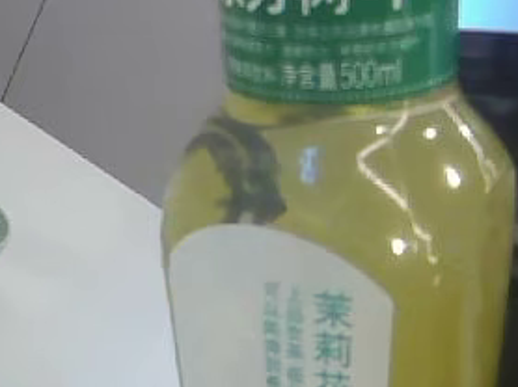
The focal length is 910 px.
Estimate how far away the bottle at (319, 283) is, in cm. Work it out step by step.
True span ≈ 7.0 cm
Edges: (166, 279), (507, 289)
Span in pixels = √((507 − 166)² + (289 − 279)²) = 341 px
Distance from the camera = focal length × true span ÷ span in pixels = 910 × 7.0 ÷ 341 = 18.7 cm
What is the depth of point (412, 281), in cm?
16.6
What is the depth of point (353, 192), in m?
0.164
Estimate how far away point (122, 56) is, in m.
1.305
